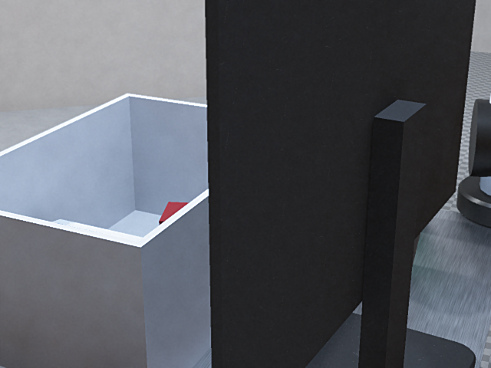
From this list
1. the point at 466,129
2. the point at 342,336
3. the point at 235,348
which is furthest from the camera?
the point at 466,129

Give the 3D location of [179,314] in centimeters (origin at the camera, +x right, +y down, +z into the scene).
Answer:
(-6.2, 12.3, 77.3)

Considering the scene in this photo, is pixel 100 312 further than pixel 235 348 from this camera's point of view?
Yes

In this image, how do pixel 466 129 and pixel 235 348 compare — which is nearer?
pixel 235 348

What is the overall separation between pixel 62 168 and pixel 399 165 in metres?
0.478

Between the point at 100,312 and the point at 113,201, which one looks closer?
the point at 100,312

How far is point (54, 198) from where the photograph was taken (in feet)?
3.234

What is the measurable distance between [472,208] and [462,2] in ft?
1.238

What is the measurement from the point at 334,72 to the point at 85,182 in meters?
0.542

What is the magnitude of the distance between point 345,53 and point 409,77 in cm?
15.5

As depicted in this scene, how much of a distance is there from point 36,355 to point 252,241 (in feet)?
1.219

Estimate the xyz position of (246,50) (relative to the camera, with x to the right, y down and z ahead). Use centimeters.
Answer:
(0.1, -7.4, 45.6)

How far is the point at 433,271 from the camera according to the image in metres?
1.000

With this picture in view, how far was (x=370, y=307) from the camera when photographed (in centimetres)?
71.7

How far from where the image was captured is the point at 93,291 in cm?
72.8

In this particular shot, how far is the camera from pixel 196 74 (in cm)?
398.9

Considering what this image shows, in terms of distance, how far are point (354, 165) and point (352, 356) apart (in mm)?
258

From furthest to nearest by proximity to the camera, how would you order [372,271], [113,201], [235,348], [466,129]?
[466,129]
[113,201]
[372,271]
[235,348]

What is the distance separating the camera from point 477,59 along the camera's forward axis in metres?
1.984

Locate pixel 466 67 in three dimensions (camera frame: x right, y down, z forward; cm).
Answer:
(23.6, -12.5, 88.3)

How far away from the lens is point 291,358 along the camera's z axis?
1.975ft

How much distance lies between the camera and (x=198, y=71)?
398.6 centimetres

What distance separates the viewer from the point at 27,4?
3.662 meters
